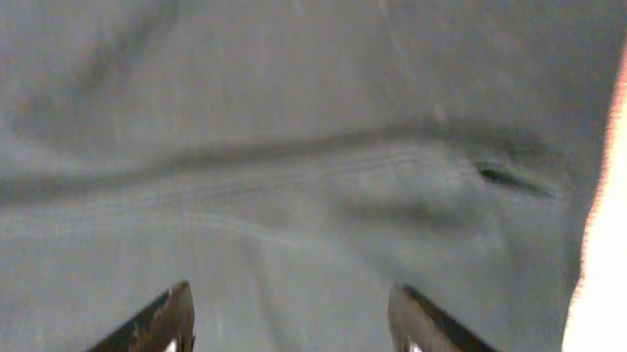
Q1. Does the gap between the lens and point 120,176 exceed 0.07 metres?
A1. yes

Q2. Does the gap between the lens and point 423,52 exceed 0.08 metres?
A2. yes

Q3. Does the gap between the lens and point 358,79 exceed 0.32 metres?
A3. no

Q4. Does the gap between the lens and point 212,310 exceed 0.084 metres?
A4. yes

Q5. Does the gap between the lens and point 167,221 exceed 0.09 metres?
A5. yes

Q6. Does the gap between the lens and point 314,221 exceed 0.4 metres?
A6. no

